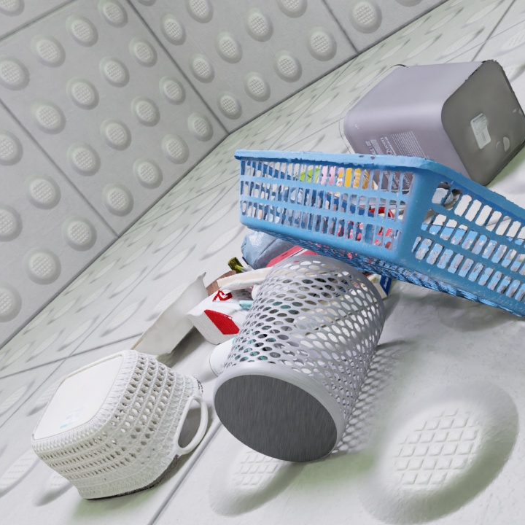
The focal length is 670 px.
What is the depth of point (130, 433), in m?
0.895
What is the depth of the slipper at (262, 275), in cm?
104.3
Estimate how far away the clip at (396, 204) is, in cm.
109.6
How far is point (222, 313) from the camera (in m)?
1.083
